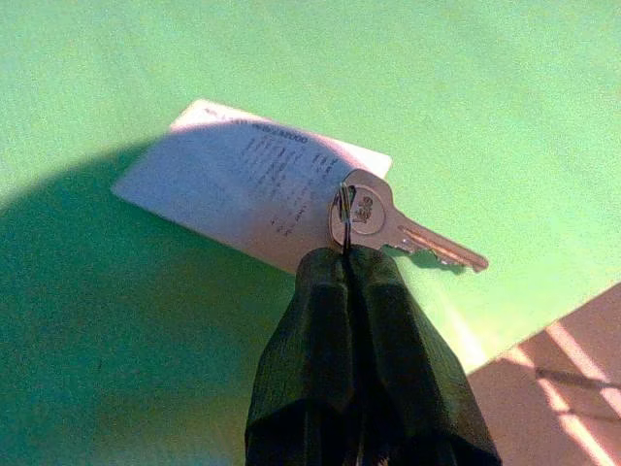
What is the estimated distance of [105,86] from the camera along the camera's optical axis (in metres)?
0.153

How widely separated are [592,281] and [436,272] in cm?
5.6

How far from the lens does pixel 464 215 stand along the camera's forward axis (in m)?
0.136

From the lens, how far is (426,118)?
0.157 meters

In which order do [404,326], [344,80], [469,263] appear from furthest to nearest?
1. [344,80]
2. [469,263]
3. [404,326]

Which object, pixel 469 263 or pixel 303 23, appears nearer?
pixel 469 263

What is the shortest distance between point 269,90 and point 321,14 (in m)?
0.057

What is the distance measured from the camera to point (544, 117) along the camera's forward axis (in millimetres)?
162

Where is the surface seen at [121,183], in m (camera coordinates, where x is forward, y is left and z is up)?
(0.129, 0.064, 0.017)

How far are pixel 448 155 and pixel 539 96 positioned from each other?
0.057m

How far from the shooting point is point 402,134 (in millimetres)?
151

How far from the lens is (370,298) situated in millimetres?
72

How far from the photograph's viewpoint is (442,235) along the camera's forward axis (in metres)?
0.127

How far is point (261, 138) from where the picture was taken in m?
0.143

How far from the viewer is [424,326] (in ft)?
0.226

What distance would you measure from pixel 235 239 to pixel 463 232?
7.6 cm

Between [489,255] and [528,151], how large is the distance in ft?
0.172

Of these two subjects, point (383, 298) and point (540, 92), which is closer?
point (383, 298)

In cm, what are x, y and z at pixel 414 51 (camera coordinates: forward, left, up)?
(17.4, -4.5, 8.2)

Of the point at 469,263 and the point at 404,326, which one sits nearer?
the point at 404,326

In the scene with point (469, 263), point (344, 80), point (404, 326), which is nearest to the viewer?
point (404, 326)

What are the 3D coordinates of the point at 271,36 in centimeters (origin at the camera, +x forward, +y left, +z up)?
(17.3, 1.9, 8.8)

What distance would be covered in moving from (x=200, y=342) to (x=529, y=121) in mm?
151
